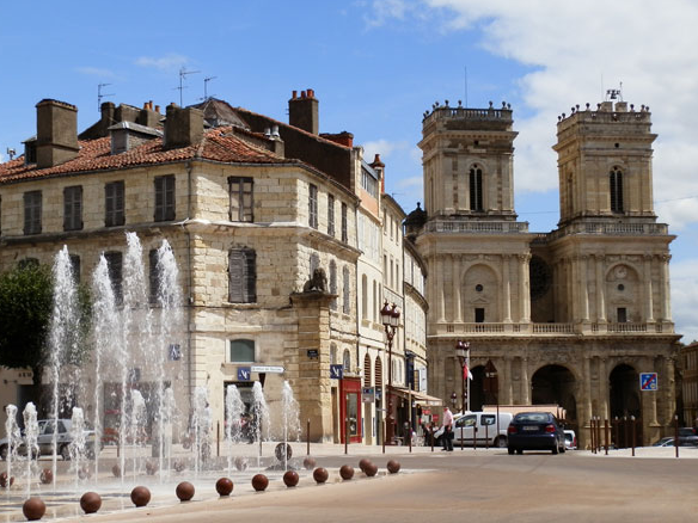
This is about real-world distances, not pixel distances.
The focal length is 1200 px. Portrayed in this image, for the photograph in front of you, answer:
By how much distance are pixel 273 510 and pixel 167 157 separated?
87.1ft

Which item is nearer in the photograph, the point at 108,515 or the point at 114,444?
the point at 108,515

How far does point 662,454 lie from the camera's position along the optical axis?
3514 centimetres

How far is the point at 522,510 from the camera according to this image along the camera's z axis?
14926mm

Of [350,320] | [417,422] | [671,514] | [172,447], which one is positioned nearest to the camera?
[671,514]

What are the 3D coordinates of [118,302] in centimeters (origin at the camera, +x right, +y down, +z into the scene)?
(-773, 139, 4027)

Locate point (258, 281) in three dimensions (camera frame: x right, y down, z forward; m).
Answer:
(-3.05, 0.67, 40.62)

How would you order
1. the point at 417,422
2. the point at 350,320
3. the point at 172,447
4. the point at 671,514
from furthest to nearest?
the point at 417,422
the point at 350,320
the point at 172,447
the point at 671,514

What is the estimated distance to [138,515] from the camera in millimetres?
15131

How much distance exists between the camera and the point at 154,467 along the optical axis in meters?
27.2

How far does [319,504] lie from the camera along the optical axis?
53.7ft

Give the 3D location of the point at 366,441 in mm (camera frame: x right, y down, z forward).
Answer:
(659, 6849, 45737)

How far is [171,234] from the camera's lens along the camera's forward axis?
39801 mm

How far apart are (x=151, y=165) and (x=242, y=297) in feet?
17.8

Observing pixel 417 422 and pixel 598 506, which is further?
pixel 417 422

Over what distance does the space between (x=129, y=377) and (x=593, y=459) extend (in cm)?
1599

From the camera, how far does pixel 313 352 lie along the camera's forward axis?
132 ft

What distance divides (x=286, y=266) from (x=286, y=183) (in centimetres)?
284

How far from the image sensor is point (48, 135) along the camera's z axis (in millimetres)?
44025

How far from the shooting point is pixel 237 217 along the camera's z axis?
133 ft

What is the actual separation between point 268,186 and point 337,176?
727 centimetres

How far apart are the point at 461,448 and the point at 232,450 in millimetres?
10477

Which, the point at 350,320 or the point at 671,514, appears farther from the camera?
the point at 350,320
